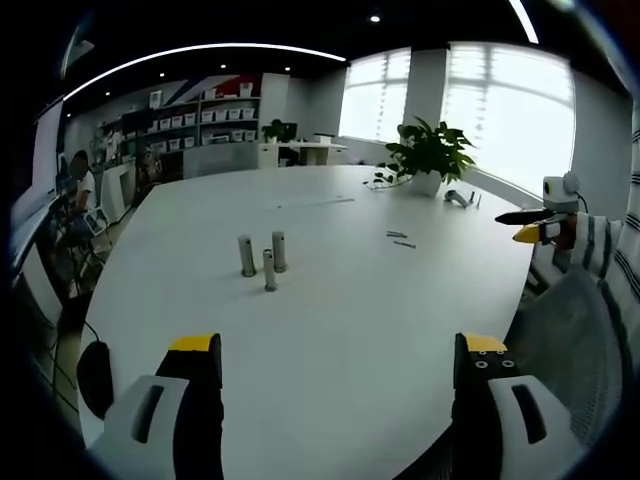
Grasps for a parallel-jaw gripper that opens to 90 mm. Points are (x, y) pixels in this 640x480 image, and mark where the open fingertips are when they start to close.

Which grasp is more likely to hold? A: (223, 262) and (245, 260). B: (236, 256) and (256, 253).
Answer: B

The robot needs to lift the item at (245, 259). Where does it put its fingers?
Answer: [[236, 248], [255, 263]]

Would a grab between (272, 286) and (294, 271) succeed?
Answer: No

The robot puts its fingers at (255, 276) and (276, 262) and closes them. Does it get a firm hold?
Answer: Yes

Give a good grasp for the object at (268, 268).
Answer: [[252, 267], [287, 273]]

